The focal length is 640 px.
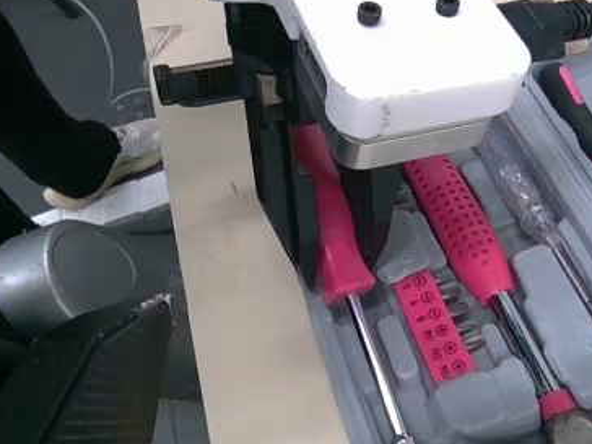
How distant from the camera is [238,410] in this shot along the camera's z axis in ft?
0.86

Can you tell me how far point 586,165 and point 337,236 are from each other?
0.11 metres

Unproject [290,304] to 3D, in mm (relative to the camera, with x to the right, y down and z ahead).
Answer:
(-2, 37, 284)

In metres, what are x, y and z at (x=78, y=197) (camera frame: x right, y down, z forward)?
(-0.415, -0.046, 1.238)

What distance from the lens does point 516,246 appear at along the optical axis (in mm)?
254

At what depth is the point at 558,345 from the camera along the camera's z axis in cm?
21.9

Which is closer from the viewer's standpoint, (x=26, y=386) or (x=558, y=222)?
(x=26, y=386)

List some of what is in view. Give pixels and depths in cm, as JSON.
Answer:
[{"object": "flat white plastic plate", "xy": [397, 23], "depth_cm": 14.2}]

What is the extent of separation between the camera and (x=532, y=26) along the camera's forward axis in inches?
6.24

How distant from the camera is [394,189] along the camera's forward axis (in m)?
0.22

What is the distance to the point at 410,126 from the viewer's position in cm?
13.9

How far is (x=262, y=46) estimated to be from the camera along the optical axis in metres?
0.19

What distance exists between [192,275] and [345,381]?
9.9 cm

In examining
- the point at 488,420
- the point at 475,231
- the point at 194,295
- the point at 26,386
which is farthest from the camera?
the point at 194,295

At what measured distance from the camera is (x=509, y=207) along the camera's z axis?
10.32 inches

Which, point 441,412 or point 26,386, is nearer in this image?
point 26,386

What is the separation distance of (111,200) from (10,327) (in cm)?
89.6
